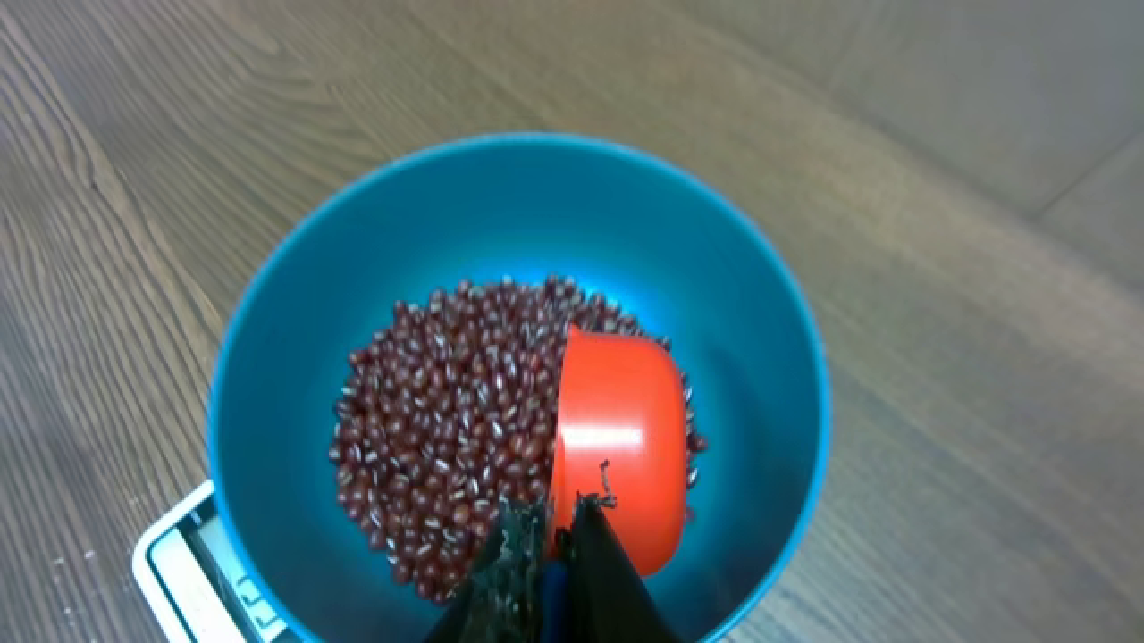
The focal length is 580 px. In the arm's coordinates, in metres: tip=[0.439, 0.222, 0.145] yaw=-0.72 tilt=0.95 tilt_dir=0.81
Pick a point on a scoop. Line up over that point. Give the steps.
Scoop: pixel (621, 413)
Going straight down, the gripper lands at: (543, 600)
Error right in the picture ≈ 0.012 m
Error up in the picture ≈ 0.027 m
Picture right, in the arm's axes = (cos(yaw), sin(yaw)) = (cos(-0.72), sin(-0.72)) = (0.752, -0.659)
Picture up, in the arm's axes = (-sin(yaw), cos(yaw)) = (0.659, 0.752)
Move = error right * picture right + error up * picture up = 0.012 * (0.752, -0.659) + 0.027 * (0.659, 0.752) = (0.027, 0.012) m
Target = tip + move = (0.439, 0.222) + (0.027, 0.012) = (0.466, 0.234) m
Distance to move = sqrt(0.027^2 + 0.012^2) = 0.030 m
Lined up before moving (within 0.02 m)? 0.030 >= 0.02, so no
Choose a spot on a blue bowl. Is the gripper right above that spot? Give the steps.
Blue bowl: pixel (526, 206)
Going straight down, the gripper lands at: (543, 600)
Error right in the picture ≈ -0.012 m
Error up in the picture ≈ 0.128 m
Picture right, in the arm's axes = (cos(yaw), sin(yaw)) = (cos(-0.72), sin(-0.72)) = (0.752, -0.659)
Picture up, in the arm's axes = (-sin(yaw), cos(yaw)) = (0.659, 0.752)
Move = error right * picture right + error up * picture up = -0.012 * (0.752, -0.659) + 0.128 * (0.659, 0.752) = (0.075, 0.104) m
Target = tip + move = (0.439, 0.222) + (0.075, 0.104) = (0.514, 0.326) m
Distance to move = sqrt(0.075^2 + 0.104^2) = 0.128 m
Lined up (within 0.02 m)? 0.128 >= 0.02, so no
